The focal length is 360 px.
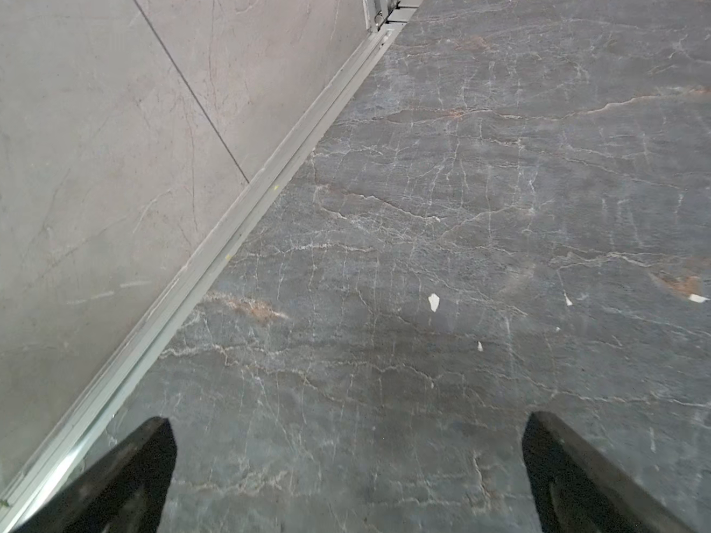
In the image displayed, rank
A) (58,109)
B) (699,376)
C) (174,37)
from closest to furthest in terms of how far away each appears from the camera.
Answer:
(699,376) → (58,109) → (174,37)

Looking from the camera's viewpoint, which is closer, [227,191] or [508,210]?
[508,210]

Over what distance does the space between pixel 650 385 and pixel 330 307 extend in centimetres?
16.6

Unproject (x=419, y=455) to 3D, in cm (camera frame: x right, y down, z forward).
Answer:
(3.1, 8.5, 18.2)

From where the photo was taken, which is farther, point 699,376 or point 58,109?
point 58,109

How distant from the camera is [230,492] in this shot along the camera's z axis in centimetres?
19.3

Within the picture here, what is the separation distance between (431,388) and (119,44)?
0.949ft

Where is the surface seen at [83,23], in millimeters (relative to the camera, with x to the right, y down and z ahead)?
(-173, -144, 216)

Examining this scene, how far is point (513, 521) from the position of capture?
16.3cm

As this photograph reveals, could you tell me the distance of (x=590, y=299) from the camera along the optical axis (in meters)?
0.20

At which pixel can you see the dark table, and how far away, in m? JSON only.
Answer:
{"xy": [504, 182], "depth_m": 0.248}

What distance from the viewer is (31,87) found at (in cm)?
20.7

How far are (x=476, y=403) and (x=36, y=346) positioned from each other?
298mm

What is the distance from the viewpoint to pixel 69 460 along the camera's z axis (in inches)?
9.74

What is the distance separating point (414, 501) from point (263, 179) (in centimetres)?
29.0

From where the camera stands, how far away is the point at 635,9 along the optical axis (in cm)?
30.2

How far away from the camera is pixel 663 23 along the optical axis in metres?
0.29

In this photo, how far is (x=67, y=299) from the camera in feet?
0.87
